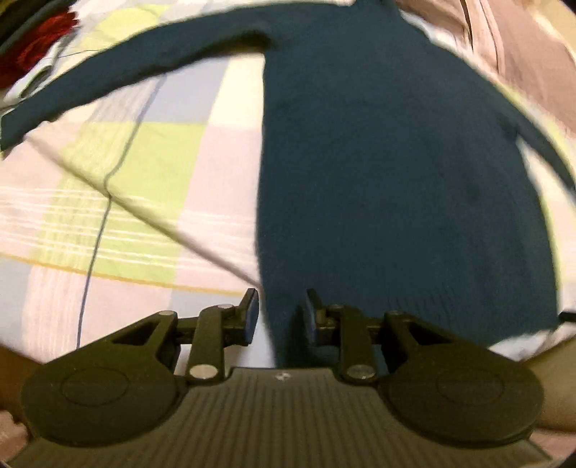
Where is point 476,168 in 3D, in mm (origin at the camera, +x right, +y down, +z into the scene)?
(250, -77, 269)

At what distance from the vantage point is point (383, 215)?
0.22 m

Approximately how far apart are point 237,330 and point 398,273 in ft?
0.51

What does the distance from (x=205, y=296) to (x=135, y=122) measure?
0.645 feet

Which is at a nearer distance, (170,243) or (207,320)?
(207,320)

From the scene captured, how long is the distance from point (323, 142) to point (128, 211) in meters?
0.19

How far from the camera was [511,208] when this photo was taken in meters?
0.26

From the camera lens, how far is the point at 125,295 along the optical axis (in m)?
0.18

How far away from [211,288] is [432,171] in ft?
0.81

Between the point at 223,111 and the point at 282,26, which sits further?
the point at 282,26

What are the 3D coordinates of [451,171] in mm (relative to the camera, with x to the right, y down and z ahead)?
(196, -65, 258)

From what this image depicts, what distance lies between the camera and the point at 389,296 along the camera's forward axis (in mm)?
197

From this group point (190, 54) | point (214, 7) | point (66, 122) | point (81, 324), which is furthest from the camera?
point (214, 7)

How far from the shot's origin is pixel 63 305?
0.550 feet

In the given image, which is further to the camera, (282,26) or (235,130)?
(282,26)

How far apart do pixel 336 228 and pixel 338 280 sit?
0.04m

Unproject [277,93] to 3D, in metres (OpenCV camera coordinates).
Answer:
(-0.004, -0.147, 0.267)

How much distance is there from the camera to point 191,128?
0.24 metres

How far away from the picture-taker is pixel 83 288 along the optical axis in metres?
0.18

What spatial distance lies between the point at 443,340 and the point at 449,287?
0.553ft

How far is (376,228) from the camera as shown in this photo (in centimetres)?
21.7

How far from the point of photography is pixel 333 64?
0.985 ft

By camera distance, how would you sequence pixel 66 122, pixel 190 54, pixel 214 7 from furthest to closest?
pixel 214 7 > pixel 190 54 > pixel 66 122
